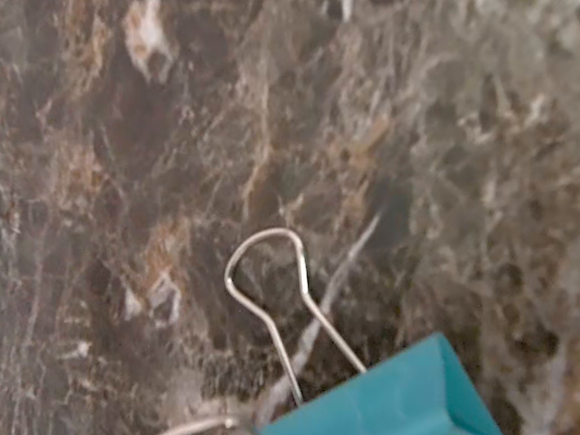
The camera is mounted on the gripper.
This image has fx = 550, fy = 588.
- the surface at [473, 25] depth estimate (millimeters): 94
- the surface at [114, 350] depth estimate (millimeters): 134
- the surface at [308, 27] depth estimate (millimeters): 106
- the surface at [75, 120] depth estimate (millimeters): 131
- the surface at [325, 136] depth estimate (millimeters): 107
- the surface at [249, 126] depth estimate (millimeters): 113
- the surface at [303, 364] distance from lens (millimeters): 113
